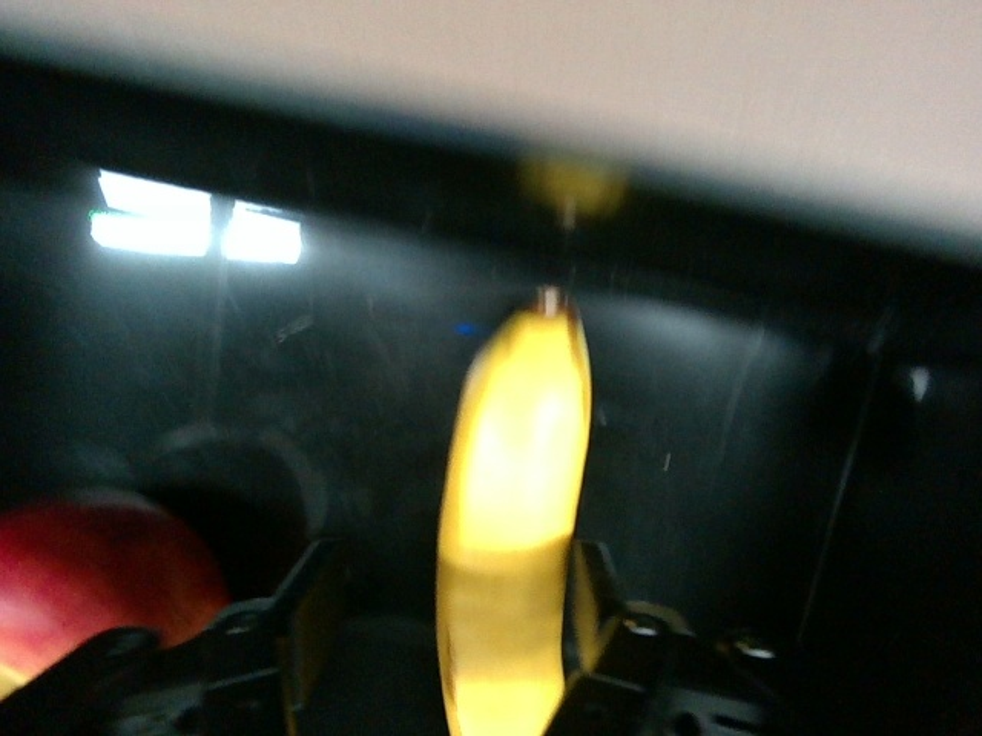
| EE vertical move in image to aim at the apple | up |
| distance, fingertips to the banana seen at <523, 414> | 6 centimetres |
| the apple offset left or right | left 8 centimetres |
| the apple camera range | 13 centimetres |
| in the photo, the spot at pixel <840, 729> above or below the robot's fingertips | below |
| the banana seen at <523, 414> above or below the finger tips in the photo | above |
